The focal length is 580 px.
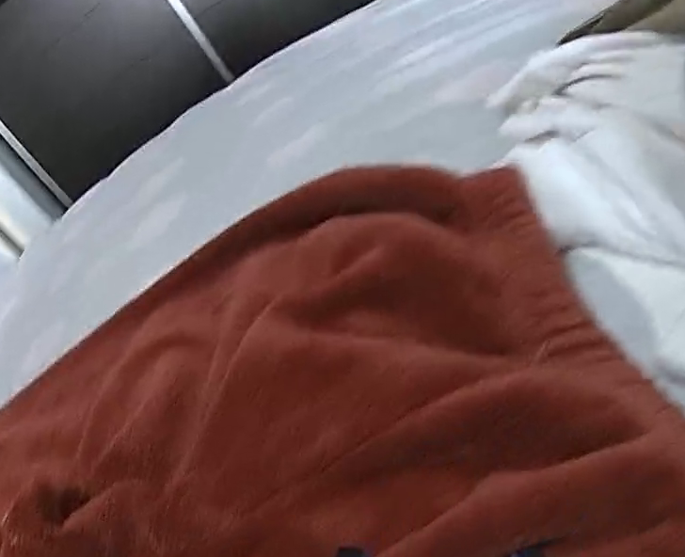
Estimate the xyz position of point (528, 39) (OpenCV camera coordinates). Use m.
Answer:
(0.162, -0.235, 0.494)

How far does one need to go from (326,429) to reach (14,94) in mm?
1945

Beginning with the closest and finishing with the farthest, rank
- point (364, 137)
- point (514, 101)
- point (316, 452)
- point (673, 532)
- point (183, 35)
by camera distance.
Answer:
point (673, 532) < point (316, 452) < point (514, 101) < point (364, 137) < point (183, 35)

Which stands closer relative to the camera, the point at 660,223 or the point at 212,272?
the point at 660,223

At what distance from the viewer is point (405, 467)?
0.198 metres

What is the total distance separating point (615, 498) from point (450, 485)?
61mm

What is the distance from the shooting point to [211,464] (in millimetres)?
259

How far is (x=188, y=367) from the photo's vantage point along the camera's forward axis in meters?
0.354

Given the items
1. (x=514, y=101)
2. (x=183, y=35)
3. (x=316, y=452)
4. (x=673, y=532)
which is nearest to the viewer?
(x=673, y=532)

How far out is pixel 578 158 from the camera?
0.889 feet

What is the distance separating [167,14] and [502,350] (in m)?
1.771

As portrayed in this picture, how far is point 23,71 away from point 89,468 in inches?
69.50

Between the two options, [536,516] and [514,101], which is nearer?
[536,516]

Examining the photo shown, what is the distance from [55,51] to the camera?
161.1 centimetres

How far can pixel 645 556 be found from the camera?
0.415 feet

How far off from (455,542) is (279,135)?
518 mm

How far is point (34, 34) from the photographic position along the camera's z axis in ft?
5.111

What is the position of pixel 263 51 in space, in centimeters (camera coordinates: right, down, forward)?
(-27.0, -74.0, 175.8)

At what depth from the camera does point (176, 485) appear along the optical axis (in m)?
0.266

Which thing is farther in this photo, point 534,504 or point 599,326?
point 599,326

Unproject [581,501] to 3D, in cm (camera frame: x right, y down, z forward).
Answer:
(6.7, 6.2, 14.4)

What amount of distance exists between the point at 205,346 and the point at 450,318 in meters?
0.178

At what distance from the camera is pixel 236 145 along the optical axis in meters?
0.662
